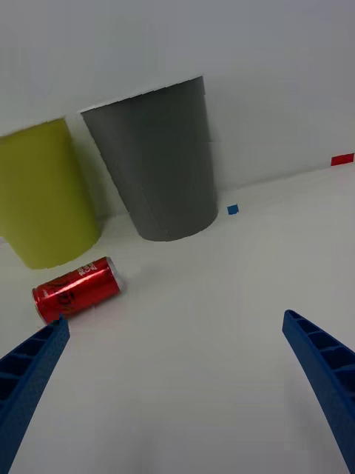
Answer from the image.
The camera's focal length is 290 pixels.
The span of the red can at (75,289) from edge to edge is 5 centimeters.
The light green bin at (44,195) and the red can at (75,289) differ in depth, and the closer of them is the red can.
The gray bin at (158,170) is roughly 17 centimeters across.
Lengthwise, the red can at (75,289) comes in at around 10 centimeters.
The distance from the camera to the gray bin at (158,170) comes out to 42 centimeters.
